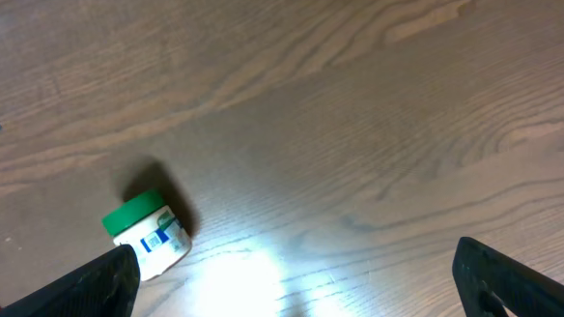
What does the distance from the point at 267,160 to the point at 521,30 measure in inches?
14.32

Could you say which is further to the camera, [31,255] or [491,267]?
[31,255]

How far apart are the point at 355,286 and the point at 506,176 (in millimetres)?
243

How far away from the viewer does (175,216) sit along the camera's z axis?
36.0cm

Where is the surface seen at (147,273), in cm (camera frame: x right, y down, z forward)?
(-13.9, 11.9, 32.6)

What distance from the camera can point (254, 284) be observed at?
1.328 ft

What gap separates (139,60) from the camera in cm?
38.1

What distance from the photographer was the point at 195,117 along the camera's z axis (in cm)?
38.7

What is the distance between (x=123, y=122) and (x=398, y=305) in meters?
0.42

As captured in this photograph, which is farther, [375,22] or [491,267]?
[375,22]

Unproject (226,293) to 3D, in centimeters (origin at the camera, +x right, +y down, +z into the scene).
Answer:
(-7.1, 17.3, 40.5)

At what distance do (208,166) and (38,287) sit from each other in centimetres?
26.4

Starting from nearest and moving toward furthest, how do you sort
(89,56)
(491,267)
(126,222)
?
1. (491,267)
2. (126,222)
3. (89,56)

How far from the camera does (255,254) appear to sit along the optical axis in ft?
1.32

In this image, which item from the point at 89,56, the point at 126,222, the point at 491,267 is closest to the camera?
the point at 491,267

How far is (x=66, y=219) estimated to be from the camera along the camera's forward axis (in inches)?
15.55

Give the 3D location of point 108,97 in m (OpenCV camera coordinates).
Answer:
(-0.211, -0.075, 0.384)

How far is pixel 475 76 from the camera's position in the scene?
0.39 m

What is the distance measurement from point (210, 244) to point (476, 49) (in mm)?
417

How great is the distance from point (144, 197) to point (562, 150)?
1.718 ft

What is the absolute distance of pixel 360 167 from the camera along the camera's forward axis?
39.4 centimetres

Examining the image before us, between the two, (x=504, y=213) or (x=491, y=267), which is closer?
(x=491, y=267)

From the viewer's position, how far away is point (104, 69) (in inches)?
15.02
